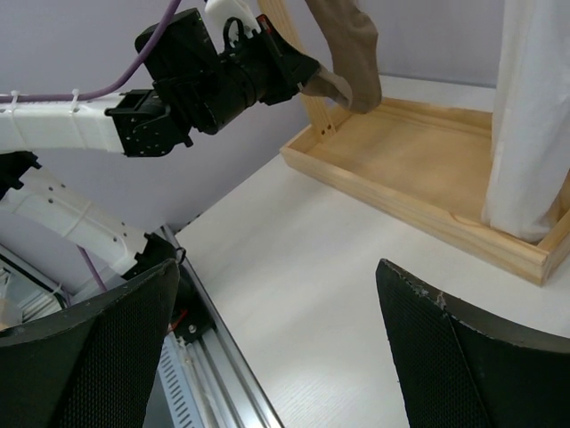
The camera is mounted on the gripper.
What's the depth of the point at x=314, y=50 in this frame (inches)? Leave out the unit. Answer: 36.2
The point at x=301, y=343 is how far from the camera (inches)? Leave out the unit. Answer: 19.6
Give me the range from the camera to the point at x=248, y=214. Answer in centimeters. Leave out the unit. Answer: 77.8
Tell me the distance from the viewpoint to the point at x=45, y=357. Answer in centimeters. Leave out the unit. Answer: 6.6
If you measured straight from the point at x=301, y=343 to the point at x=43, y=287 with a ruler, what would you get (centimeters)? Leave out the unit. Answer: 66.4
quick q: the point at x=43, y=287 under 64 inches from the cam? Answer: Yes
